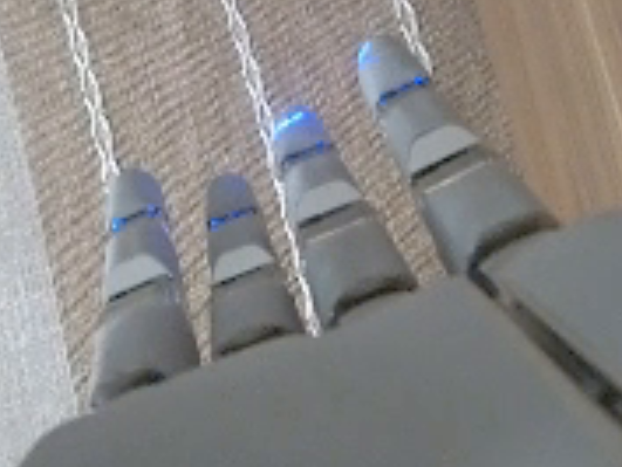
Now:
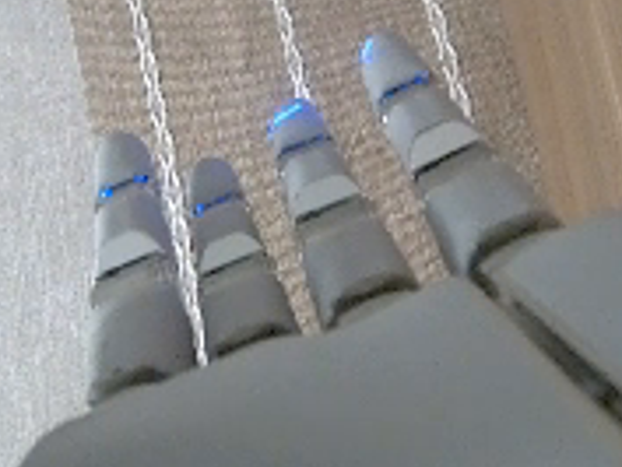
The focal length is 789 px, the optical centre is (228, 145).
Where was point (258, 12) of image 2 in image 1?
out of view
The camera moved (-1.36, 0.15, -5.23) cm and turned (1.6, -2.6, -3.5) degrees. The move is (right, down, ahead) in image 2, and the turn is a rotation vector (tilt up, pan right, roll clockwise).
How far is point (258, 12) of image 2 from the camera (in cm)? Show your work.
Same point in image 1: out of view, so can't triangulate
Depth ≈ 58.4 cm
